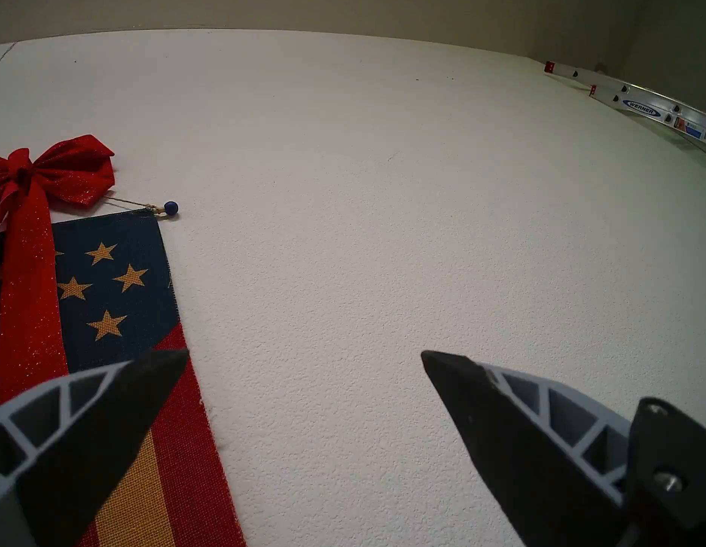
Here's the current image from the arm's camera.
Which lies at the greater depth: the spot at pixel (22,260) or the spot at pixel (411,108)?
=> The spot at pixel (411,108).
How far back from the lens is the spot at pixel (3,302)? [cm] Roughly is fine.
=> 29 centimetres.
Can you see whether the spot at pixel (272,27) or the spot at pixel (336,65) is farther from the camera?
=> The spot at pixel (272,27).
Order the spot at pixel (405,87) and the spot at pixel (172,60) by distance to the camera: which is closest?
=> The spot at pixel (172,60).
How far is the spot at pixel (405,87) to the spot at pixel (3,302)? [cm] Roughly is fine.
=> 120 centimetres.
